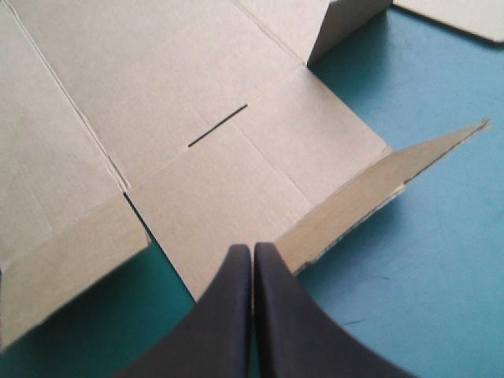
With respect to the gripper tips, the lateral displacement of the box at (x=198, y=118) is 41 millimeters left.
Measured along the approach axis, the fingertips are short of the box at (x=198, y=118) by 208 millimeters.
